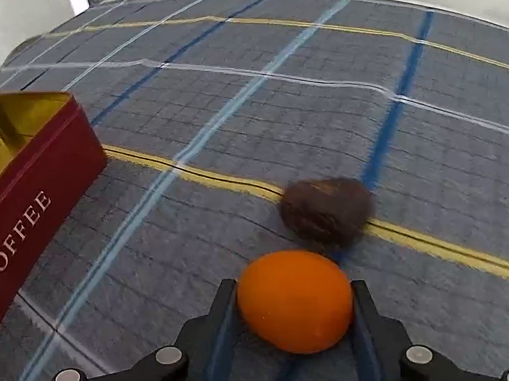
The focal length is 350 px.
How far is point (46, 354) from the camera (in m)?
0.116
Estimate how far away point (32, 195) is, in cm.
14.2
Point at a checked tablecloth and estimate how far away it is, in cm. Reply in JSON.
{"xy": [491, 135], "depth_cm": 18.7}
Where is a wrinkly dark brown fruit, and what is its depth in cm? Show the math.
Location: (326, 211)
Edges: (280, 212), (371, 212)
Span in pixels = 371 - 280 = 91 px
Actual span ≈ 3.5 cm
Depth = focal length × actual span / span in pixels = 350 × 3.5 / 91 = 13.5 cm
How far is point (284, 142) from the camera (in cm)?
19.1
